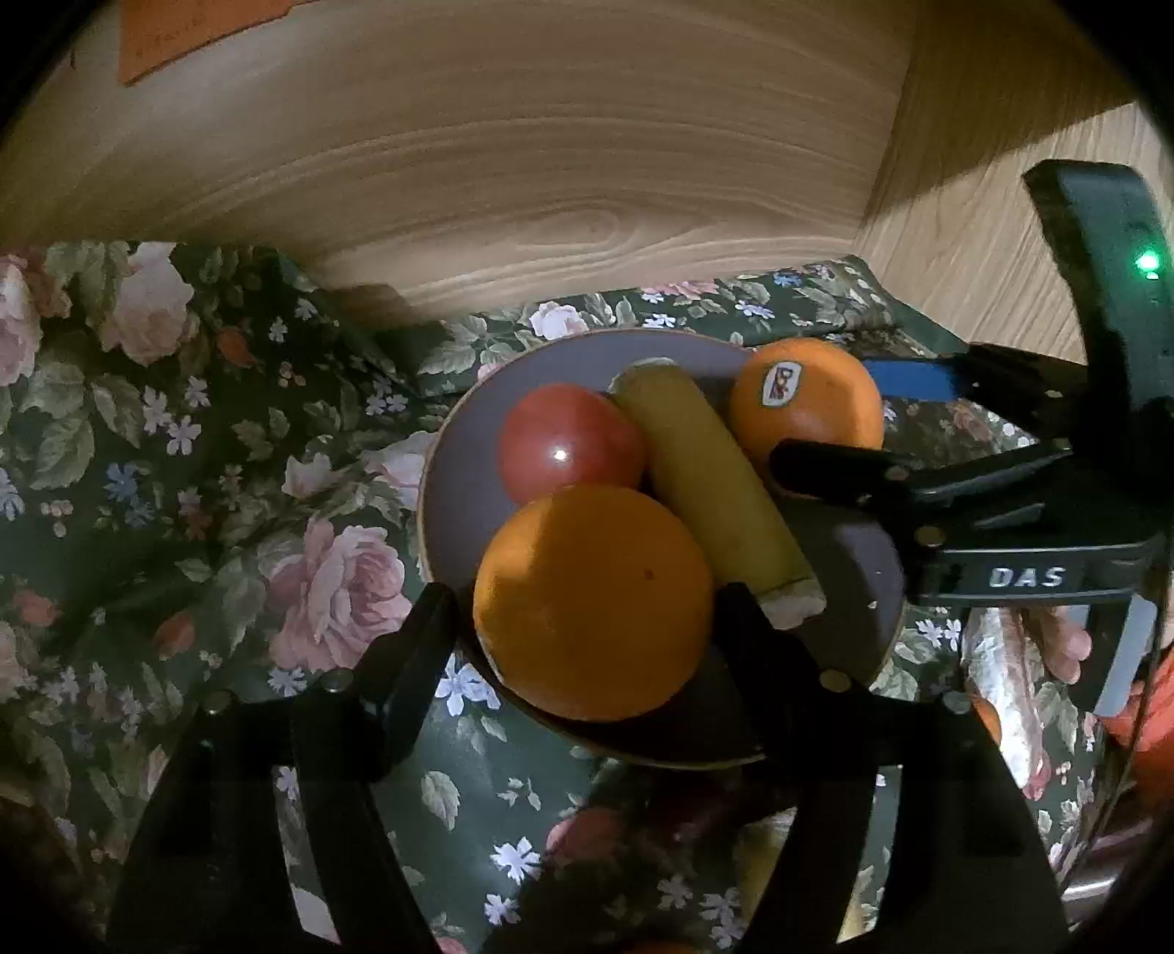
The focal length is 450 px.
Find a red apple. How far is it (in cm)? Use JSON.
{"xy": [571, 445], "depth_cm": 13.2}
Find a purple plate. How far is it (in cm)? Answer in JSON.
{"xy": [470, 434], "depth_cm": 17.1}
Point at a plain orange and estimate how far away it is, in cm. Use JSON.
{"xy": [593, 602], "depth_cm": 9.3}
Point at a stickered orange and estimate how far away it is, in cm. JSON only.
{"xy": [808, 408], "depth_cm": 14.4}
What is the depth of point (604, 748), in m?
0.105
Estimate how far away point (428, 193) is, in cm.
18.0
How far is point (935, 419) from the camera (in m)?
0.238
